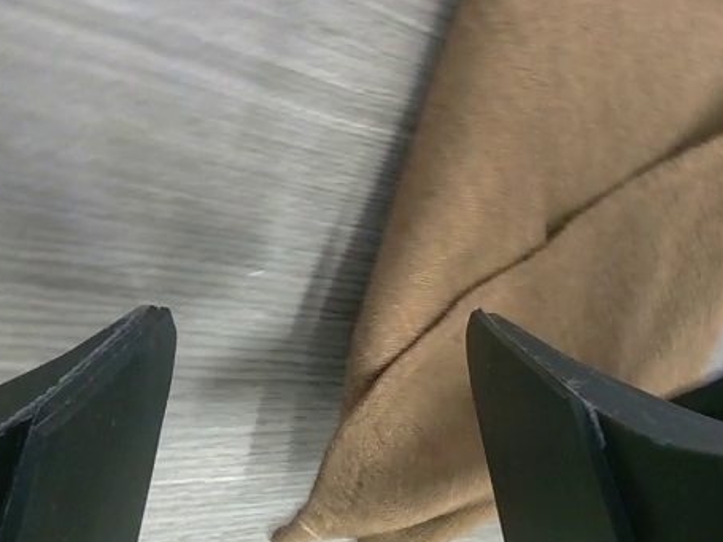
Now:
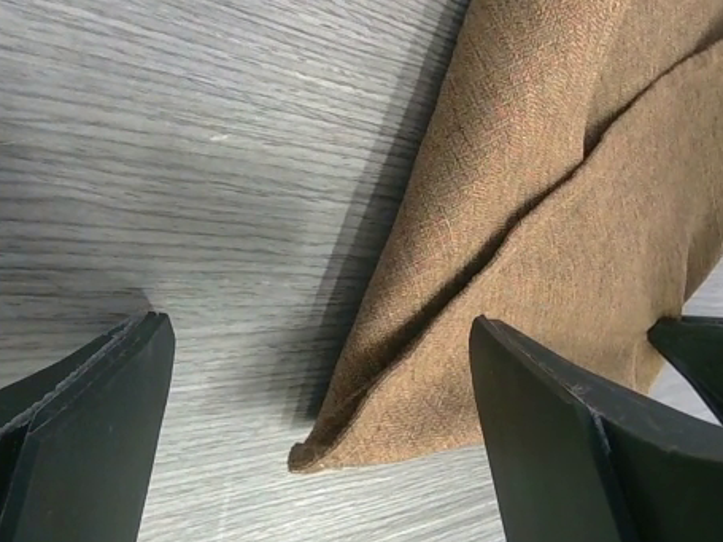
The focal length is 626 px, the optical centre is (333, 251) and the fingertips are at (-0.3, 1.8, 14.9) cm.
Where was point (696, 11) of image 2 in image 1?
[665, 127]
